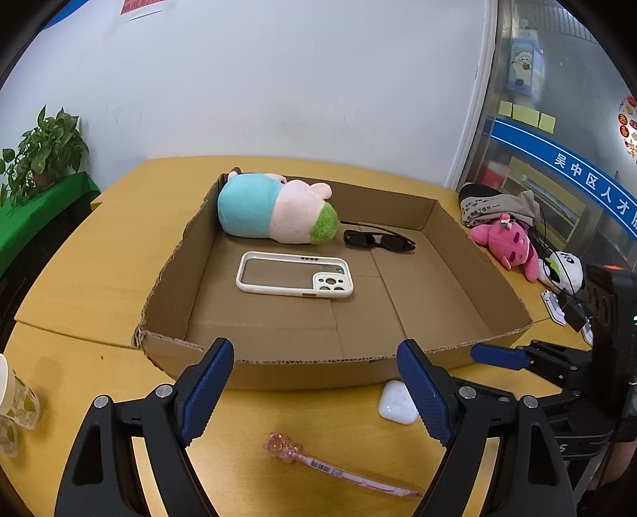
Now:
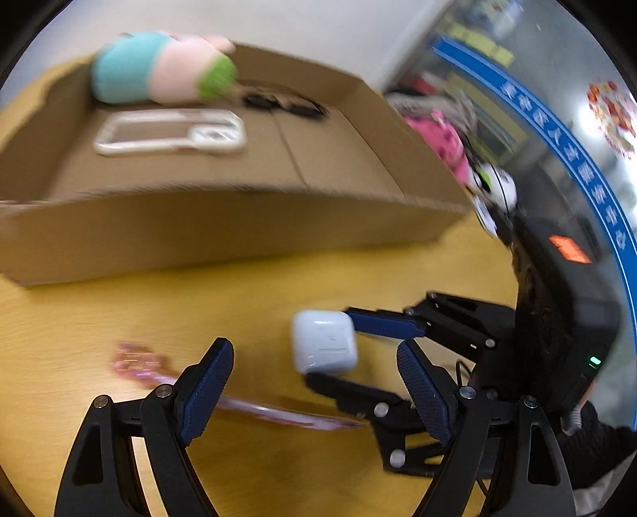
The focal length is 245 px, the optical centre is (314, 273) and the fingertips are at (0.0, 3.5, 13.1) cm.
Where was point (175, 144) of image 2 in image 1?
[301, 291]
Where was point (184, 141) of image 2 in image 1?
[308, 289]
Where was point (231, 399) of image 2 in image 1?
[343, 472]
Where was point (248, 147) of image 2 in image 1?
[356, 290]
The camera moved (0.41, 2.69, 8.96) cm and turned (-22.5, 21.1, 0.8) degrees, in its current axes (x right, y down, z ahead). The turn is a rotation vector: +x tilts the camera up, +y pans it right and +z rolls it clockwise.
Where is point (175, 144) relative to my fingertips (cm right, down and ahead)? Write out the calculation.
In image 1: (301, 291)
Lens distortion: too large to triangulate
Depth by eye ~ 17.7 cm
Right of the camera ~ -12.9 cm
Down from the camera ~ -11.9 cm
From the fingertips = (right, down, depth) - fingertips = (-12.9, -11.9, 17.7) - (0.0, 3.5, 13.1) = (-12.9, -15.4, 4.6) cm
Between the fingers? no
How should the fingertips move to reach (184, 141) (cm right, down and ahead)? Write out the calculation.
In image 1: (308, 289)
Lens distortion: too large to triangulate
Depth by eye ~ 18.1 cm
Right of the camera ~ -12.2 cm
Down from the camera ~ -12.4 cm
From the fingertips = (right, down, depth) - fingertips = (-12.2, -12.4, 18.1) - (0.0, 3.5, 13.1) = (-12.2, -15.9, 5.0) cm
Between the fingers? no
